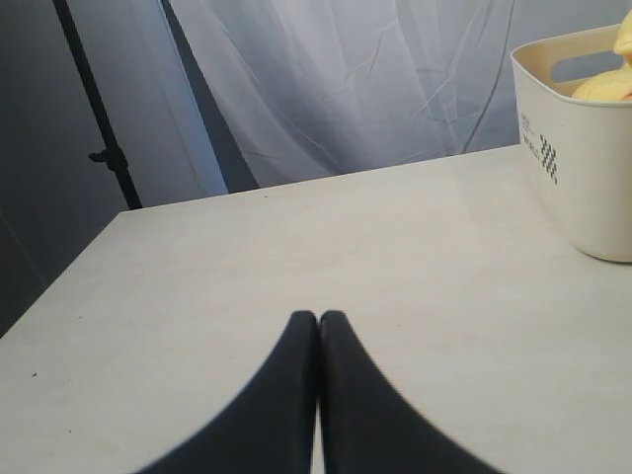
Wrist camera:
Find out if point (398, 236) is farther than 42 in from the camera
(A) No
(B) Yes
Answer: (A) No
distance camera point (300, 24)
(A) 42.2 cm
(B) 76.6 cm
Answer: (B) 76.6 cm
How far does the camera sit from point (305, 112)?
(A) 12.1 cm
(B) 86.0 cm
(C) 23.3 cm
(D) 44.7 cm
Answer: (B) 86.0 cm
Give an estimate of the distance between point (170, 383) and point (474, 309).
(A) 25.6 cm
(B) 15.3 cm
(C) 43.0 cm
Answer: (A) 25.6 cm
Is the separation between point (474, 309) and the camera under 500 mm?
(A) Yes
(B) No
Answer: (A) Yes
